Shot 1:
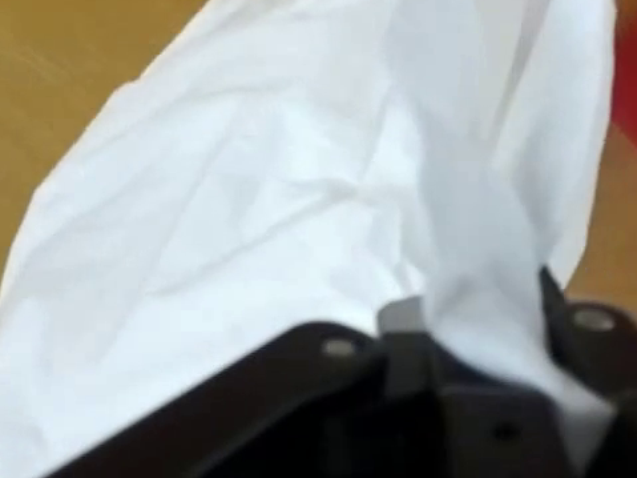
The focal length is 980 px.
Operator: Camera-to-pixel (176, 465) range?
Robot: 9.9 cm from the camera.
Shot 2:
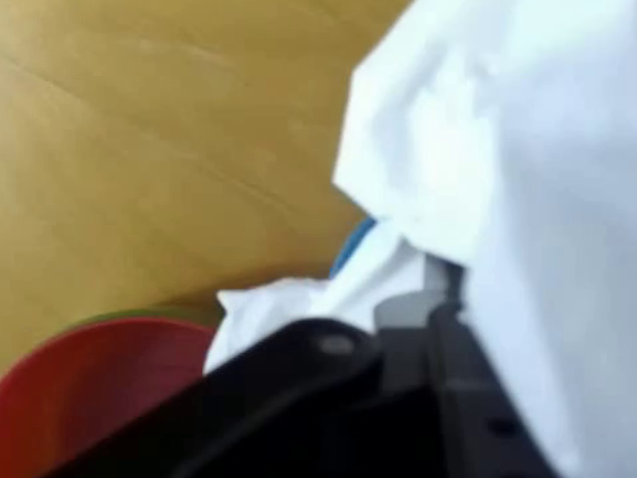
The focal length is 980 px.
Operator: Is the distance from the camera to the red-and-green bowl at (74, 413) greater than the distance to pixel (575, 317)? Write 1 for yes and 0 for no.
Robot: 1
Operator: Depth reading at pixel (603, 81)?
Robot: 10.8 cm.
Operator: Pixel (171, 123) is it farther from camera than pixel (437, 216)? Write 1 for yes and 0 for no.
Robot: 1
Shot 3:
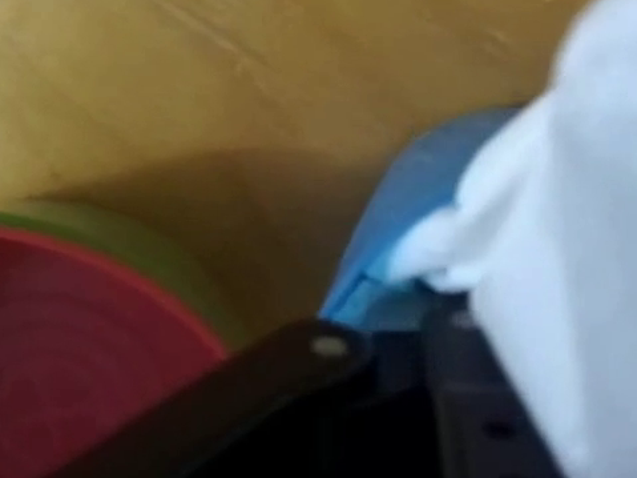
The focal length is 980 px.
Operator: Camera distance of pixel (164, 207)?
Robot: 21.6 cm.
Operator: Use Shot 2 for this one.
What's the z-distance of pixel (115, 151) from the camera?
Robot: It's about 33.6 cm away.
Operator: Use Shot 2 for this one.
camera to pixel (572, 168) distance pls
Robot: Pixel (572, 168) sits about 10.8 cm away.
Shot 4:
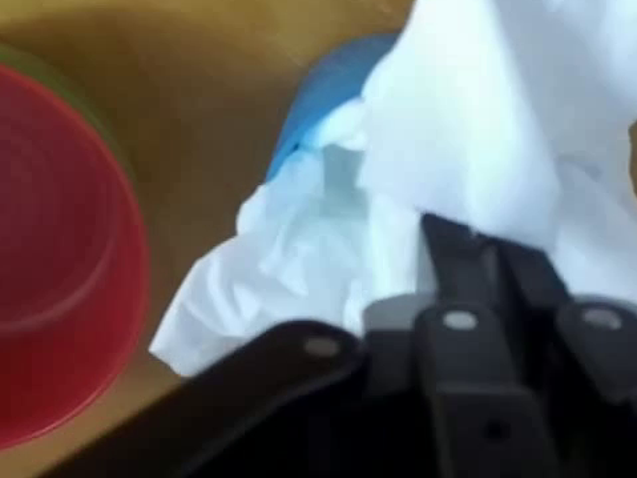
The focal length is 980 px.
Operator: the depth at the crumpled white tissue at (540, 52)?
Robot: About 15.6 cm.
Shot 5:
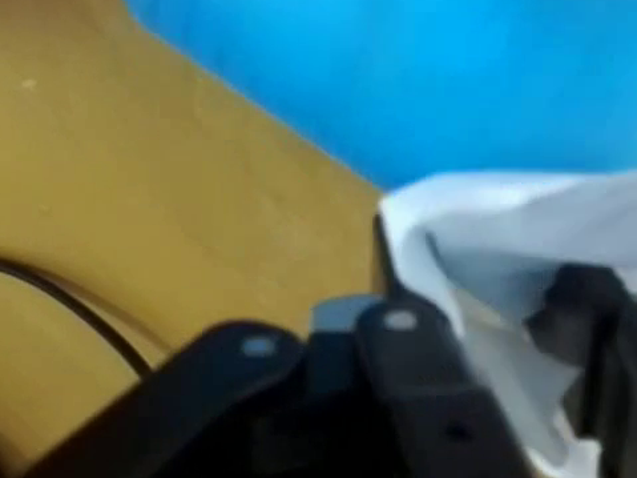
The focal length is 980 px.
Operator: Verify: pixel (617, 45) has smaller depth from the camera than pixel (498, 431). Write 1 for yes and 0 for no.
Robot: 0
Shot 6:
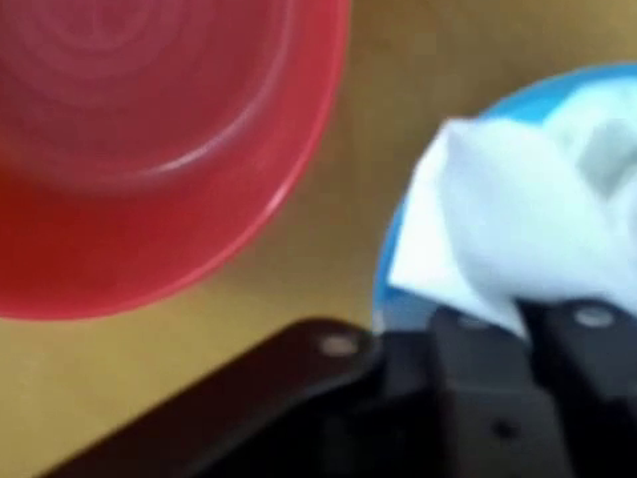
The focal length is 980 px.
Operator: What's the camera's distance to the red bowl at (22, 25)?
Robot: I'd estimate 21.3 cm.
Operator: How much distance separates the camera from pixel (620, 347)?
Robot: Close to 12.3 cm.
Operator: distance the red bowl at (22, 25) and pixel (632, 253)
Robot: Around 14.2 cm.
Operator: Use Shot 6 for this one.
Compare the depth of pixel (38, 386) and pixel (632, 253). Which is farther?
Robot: It would be pixel (38, 386).
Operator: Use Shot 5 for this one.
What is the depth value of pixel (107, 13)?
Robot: I'd say 21.0 cm.
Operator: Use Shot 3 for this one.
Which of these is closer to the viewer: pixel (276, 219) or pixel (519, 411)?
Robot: Pixel (519, 411) is closer to the camera.
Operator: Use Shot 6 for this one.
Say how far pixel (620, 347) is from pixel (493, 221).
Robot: It comes to 2.7 cm.
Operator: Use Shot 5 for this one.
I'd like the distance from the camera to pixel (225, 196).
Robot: It's roughly 23.3 cm from the lens.
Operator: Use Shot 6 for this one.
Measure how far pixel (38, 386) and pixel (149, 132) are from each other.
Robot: I'd say 7.9 cm.
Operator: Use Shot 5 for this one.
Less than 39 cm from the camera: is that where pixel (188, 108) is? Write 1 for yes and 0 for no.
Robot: 1
